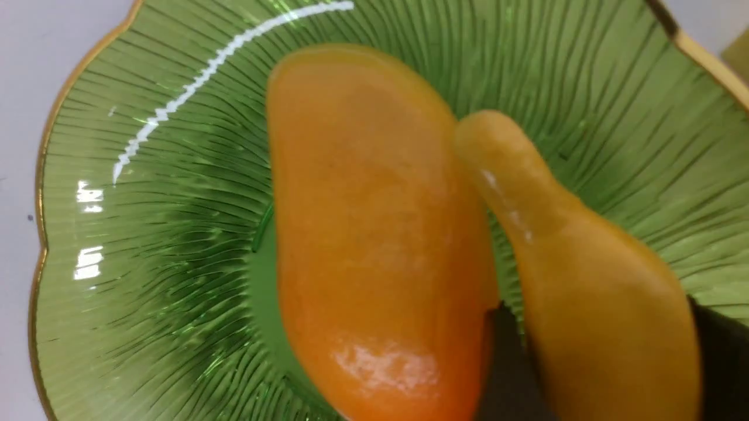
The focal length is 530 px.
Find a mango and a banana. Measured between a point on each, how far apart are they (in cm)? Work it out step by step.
Mango: at (374, 234), depth ≈ 13.5 cm
Banana: at (586, 293), depth ≈ 10.0 cm
Difference in the image plane ≈ 4.2 cm
Depth difference = 13.5 − 10.0 = 3.5 cm
Total distance = √(difference in the image plane² + depth difference²) = √(4.2² + 3.5²) = 5.5 cm
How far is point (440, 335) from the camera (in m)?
0.129
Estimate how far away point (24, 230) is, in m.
0.261
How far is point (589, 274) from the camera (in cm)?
10.1
